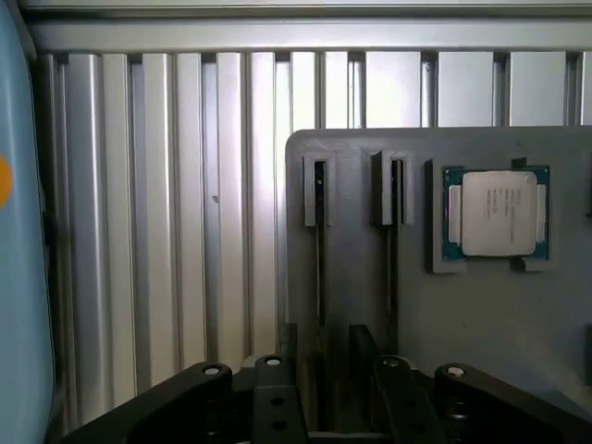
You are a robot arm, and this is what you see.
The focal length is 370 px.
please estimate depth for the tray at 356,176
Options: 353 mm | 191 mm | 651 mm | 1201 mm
191 mm
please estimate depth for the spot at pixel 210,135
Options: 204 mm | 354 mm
204 mm
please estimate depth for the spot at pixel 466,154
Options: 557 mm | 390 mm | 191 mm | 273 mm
191 mm
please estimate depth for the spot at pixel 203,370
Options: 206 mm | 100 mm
100 mm
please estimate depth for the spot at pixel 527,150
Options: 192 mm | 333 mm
192 mm
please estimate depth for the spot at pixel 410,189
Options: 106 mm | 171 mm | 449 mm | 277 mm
171 mm
